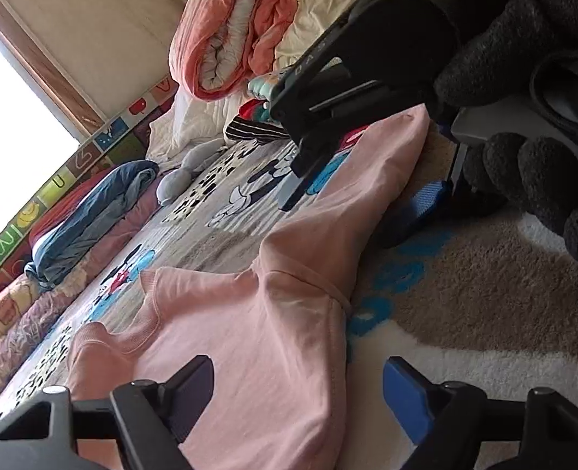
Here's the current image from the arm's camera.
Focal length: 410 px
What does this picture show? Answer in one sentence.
A black robotic gripper is close to a crumpled pink garment on a patterned cloth, with other folded and rolled fabric items in the background.
What's the camera depth reading for the surface at [7, 377] in inches?
40.6 in
Say the depth of the soft pink sweatshirt seen at [251, 333]. Answer in inches.
10.1 in
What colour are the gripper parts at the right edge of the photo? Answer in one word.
Black
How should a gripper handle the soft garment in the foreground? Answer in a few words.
Pinch a fold and lift gently.
